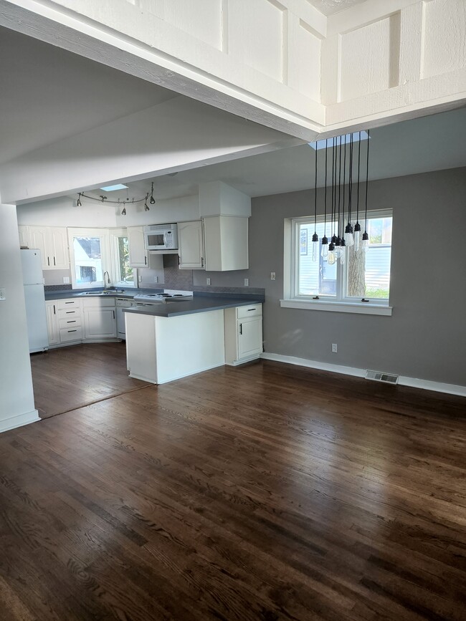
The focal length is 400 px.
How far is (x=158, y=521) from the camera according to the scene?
2.22 meters

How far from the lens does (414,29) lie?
1.42 meters

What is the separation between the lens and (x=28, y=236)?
21.0 ft

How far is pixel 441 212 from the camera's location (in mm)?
4020

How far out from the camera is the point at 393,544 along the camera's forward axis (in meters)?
2.02

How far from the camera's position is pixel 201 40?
119cm

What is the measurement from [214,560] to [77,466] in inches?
53.4

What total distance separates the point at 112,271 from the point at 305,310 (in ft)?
13.7

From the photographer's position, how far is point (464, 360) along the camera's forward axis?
13.2 ft

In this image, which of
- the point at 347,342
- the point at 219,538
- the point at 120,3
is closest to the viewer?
the point at 120,3

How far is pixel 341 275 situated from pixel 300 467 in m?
2.79

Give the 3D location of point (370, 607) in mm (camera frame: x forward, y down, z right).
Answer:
(1654, 1245, 574)

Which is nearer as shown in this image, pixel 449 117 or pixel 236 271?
pixel 449 117

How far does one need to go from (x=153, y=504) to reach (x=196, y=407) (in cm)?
151

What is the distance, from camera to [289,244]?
532 cm

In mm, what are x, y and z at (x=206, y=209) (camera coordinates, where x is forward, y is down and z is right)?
(5328, -1362, -353)

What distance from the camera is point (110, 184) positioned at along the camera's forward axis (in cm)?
280

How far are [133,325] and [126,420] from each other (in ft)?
4.71

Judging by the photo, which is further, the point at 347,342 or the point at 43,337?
the point at 43,337

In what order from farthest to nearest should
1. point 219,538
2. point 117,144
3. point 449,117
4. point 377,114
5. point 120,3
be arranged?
point 449,117, point 117,144, point 219,538, point 377,114, point 120,3

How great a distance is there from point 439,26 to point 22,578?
285cm

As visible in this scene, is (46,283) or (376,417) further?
(46,283)

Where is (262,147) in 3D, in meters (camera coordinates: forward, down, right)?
(2.09, -0.86, 0.15)
